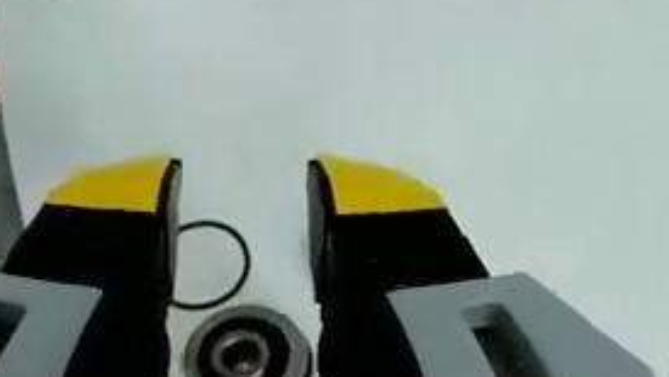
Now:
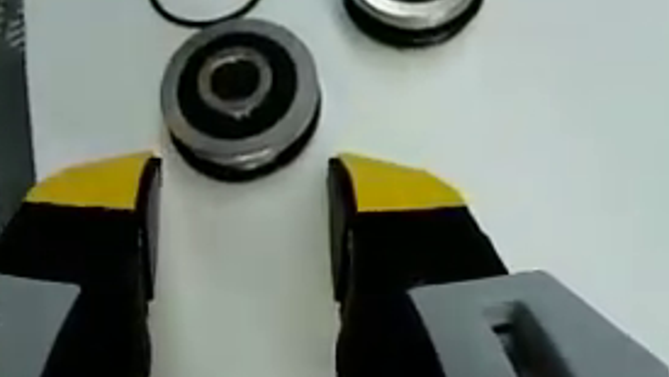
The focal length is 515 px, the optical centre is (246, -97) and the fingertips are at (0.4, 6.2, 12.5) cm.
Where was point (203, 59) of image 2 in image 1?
[213, 340]
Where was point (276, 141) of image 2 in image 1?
out of view
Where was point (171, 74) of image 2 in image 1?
[190, 349]
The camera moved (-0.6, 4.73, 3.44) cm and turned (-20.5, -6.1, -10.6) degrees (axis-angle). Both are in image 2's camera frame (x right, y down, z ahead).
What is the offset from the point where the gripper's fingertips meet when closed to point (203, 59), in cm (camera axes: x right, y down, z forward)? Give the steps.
In image 1: (213, 340)
Lens distortion: too large to triangulate
Depth ≈ 13.4 cm
Right of the camera ≈ -1.2 cm
Down from the camera ≈ 4.2 cm
From the fingertips = (right, down, depth) - fingertips = (-1.2, 4.2, 13.4) - (0.4, 6.2, 12.5) = (-1.6, -2.0, 0.9) cm
Is that point where the fingertips would close? no
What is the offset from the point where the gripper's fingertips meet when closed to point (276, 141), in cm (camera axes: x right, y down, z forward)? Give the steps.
In image 1: out of view, so can't triangulate
Depth ≈ 11.5 cm
Right of the camera ≈ 0.7 cm
Down from the camera ≈ 5.8 cm
From the fingertips = (right, down, depth) - fingertips = (0.7, 5.8, 11.5) - (0.4, 6.2, 12.5) = (0.3, -0.4, -1.0) cm
Is that point where the fingertips would close? yes
